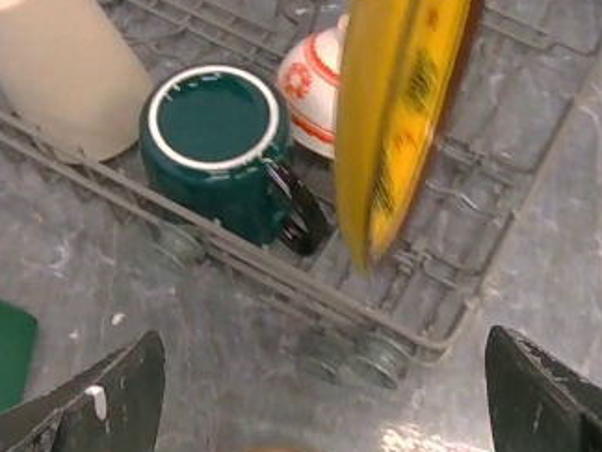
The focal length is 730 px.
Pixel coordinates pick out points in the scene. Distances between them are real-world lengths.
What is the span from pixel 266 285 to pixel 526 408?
0.340 m

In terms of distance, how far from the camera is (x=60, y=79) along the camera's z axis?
1.360ft

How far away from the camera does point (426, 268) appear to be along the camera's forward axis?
457mm

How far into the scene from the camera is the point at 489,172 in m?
0.487

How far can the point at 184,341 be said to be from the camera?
43.9 centimetres

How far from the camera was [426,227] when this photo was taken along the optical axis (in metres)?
0.472

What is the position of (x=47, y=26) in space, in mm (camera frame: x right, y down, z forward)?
(-131, -103, 387)

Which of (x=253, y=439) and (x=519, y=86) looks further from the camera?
(x=519, y=86)

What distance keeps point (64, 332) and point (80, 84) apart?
5.76 inches

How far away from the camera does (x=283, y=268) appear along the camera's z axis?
1.196 ft

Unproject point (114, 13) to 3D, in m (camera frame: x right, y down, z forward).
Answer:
(-0.138, -0.156, 0.551)

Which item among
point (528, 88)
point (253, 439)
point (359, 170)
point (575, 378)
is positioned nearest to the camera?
point (575, 378)

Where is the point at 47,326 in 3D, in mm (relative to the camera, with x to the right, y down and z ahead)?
(-153, 61, 443)

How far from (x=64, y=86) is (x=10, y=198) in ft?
0.338

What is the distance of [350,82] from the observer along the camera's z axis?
0.148 m

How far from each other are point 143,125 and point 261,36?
0.589ft

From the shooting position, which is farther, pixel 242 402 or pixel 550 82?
pixel 550 82

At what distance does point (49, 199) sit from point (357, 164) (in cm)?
37.0

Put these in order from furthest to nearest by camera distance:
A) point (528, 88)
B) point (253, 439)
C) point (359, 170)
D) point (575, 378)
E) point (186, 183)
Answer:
point (528, 88) > point (253, 439) > point (186, 183) > point (359, 170) > point (575, 378)

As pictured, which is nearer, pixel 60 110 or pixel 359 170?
pixel 359 170

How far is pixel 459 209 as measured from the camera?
479mm

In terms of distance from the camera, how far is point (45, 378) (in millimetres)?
429

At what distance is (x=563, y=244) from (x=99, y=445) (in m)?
0.414
